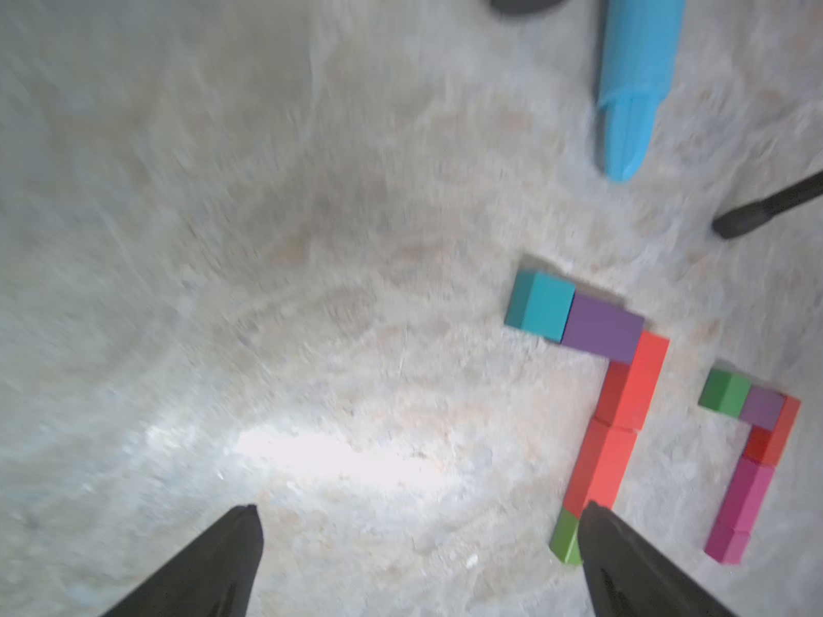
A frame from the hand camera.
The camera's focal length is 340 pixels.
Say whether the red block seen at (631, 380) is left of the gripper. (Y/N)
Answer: N
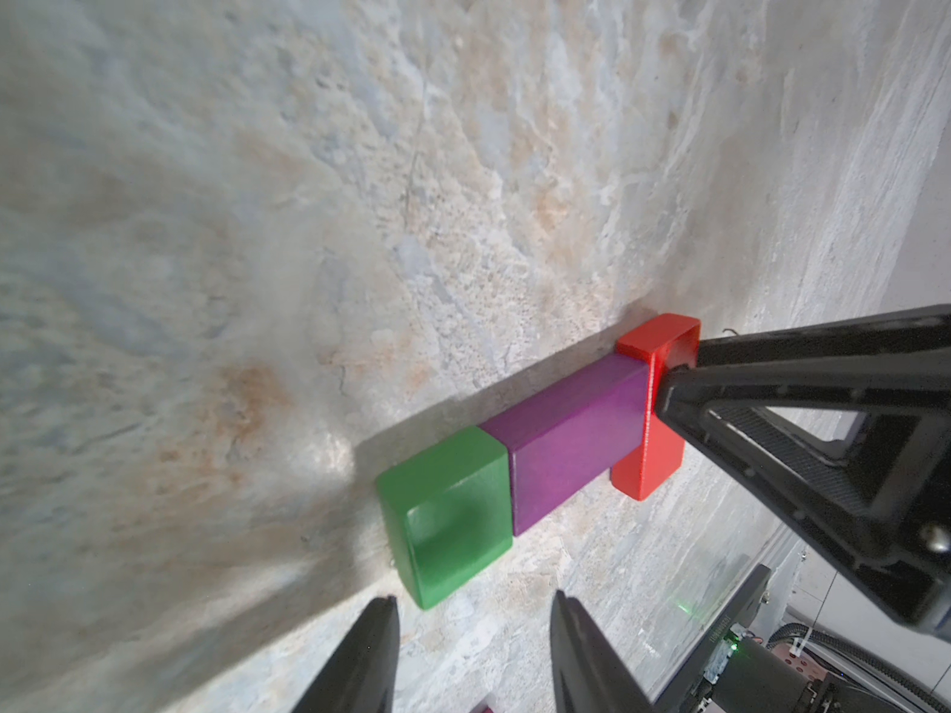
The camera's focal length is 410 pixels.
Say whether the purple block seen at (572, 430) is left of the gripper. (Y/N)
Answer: N
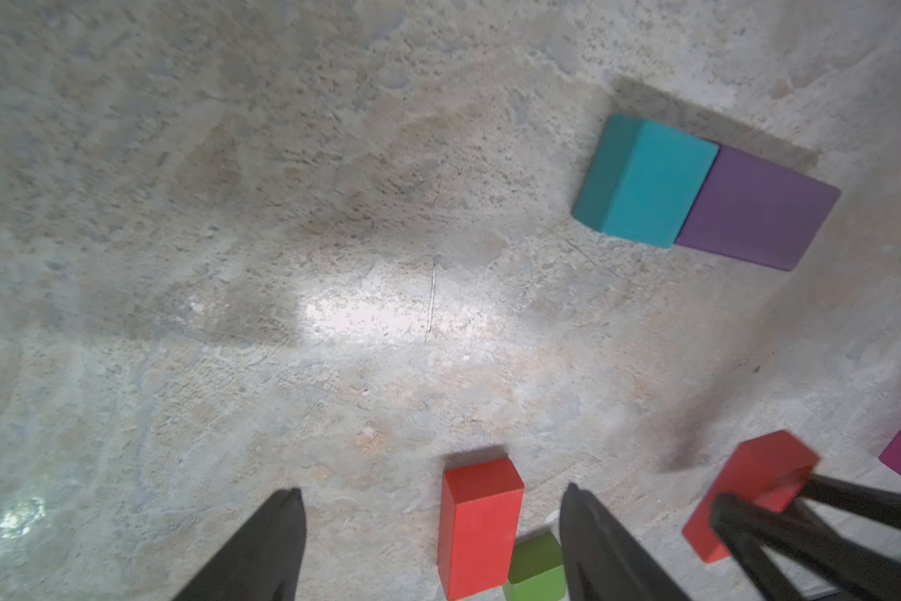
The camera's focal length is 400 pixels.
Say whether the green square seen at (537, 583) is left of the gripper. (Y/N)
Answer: N
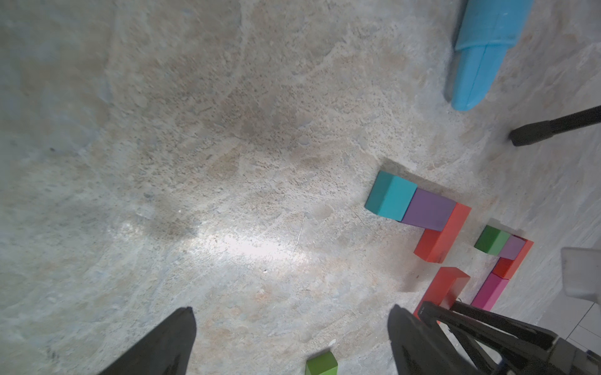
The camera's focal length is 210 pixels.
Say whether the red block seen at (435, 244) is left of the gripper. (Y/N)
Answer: N
